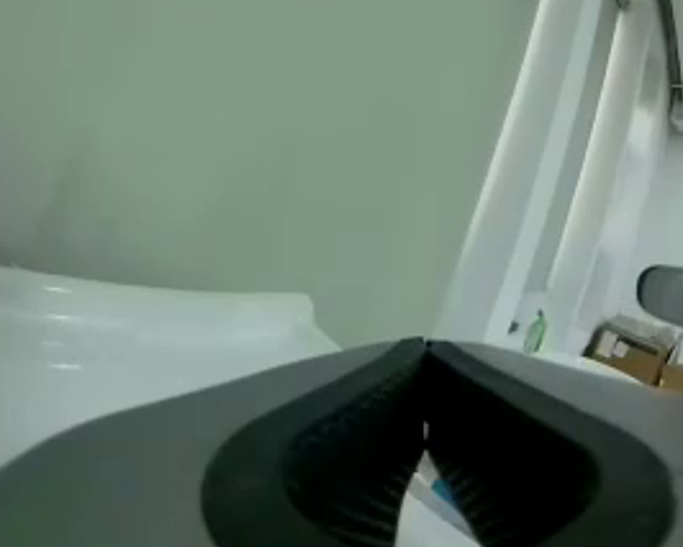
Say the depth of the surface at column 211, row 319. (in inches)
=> 23.3 inches
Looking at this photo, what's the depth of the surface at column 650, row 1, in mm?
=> 1520 millimetres
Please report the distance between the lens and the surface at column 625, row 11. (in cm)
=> 165.7 centimetres
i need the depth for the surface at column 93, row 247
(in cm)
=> 65.7 centimetres
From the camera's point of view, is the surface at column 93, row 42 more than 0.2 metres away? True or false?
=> true
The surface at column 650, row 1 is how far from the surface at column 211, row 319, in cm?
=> 285.4 centimetres
